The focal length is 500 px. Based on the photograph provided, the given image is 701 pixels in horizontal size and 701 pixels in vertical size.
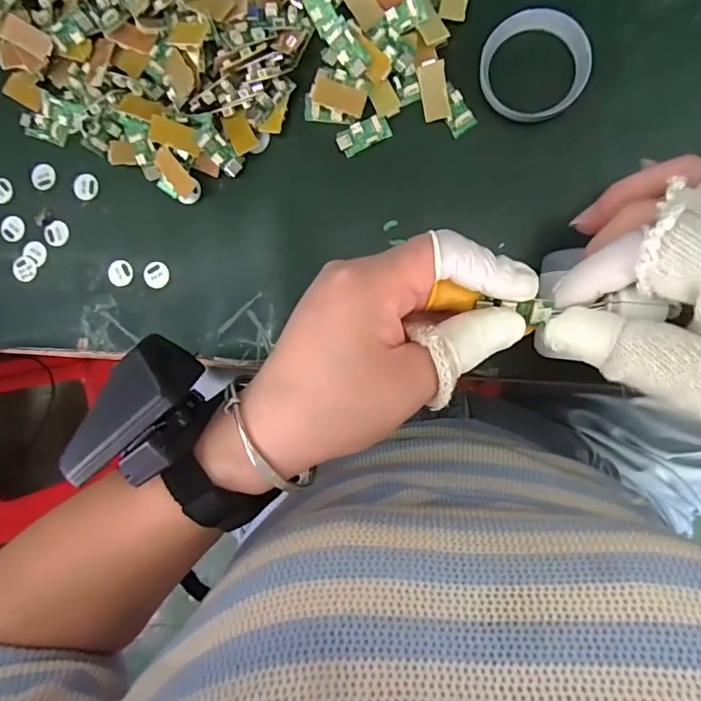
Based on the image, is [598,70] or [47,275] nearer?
[598,70]

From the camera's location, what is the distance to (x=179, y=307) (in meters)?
0.329

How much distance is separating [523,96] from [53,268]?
0.322 meters

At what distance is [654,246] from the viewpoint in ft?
0.608

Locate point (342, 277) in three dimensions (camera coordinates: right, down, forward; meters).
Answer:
(-0.003, -0.029, 0.198)

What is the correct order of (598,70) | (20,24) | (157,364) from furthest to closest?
(20,24), (598,70), (157,364)

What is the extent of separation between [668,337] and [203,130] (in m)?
0.273

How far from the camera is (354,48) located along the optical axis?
0.971 ft

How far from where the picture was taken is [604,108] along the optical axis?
28.5 centimetres

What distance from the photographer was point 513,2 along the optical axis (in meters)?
0.295

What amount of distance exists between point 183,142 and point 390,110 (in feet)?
0.423

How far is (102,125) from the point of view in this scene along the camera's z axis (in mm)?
327

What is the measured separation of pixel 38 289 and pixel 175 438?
21.7 centimetres

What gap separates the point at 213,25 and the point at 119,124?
88 mm

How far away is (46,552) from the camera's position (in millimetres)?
241

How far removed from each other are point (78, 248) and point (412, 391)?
0.264 metres

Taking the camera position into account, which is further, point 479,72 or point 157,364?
point 479,72

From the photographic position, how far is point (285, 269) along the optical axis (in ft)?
1.042

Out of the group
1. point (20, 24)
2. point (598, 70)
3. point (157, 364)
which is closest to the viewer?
point (157, 364)

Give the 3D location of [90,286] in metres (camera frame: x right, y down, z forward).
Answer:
(-0.174, -0.043, 0.338)

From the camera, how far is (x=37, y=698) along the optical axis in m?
0.211

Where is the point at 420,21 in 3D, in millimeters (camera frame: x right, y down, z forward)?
(41, -192, 295)

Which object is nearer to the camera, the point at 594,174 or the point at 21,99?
the point at 594,174
